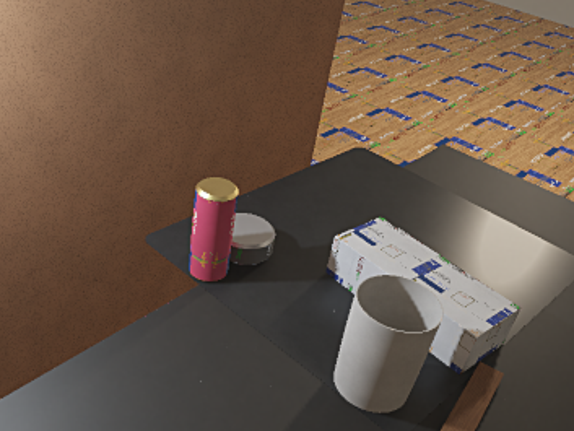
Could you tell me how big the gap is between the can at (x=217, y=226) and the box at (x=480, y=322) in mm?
139

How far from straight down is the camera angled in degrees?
57

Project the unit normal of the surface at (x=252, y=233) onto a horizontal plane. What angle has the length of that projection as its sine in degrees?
0

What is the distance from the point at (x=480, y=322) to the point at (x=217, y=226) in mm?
333

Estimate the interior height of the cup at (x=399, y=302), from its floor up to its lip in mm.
122

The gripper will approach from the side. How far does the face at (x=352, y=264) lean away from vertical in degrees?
0

